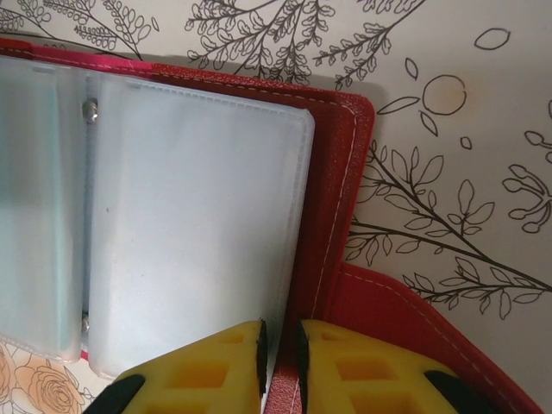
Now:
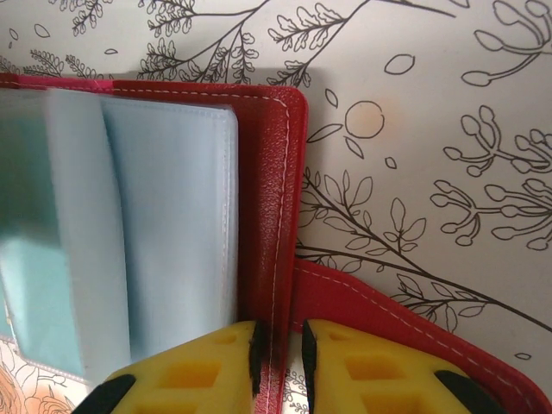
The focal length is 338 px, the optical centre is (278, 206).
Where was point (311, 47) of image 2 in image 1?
[396, 11]
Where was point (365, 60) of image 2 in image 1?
[454, 31]
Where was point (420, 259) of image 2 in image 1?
[482, 243]
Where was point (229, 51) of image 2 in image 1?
[301, 5]
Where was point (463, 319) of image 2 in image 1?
[517, 305]
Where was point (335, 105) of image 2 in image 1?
[415, 77]
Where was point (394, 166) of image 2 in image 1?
[469, 147]
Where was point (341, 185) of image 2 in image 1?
[409, 162]
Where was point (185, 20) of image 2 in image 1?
out of view
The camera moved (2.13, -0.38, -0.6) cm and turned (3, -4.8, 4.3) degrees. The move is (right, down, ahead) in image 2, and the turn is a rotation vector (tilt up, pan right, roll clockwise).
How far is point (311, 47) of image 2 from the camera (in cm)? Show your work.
Match in image 1: (396, 11)
Lens distortion: small
Corrected for the turn = (396, 11) rotated by (-3, 4.8, -4.3) degrees = (410, 19)
Parallax in x = 410 - 311 = 99 px
Pixels from centre = 410 - 278 = 132 px
Depth = (focal length * move right - pixels from centre * move ahead) / parallax = (338 * 2.13 - 132 * (-0.6)) / 99 = (719.94 - (-79.2)) / 99 = 799.14 / 99 = 8.1 cm
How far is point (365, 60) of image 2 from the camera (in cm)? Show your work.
Match in image 1: (454, 31)
Lens distortion: small
Corrected for the turn = (454, 31) rotated by (-3, 4.8, -4.3) degrees = (473, 31)
Parallax in x = 473 - 365 = 108 px
Pixels from centre = 473 - 278 = 195 px
Depth = (focal length * move right - pixels from centre * move ahead) / parallax = (338 * 2.13 - 195 * (-0.6)) / 108 = (719.94 - (-117)) / 108 = 836.94 / 108 = 7.7 cm
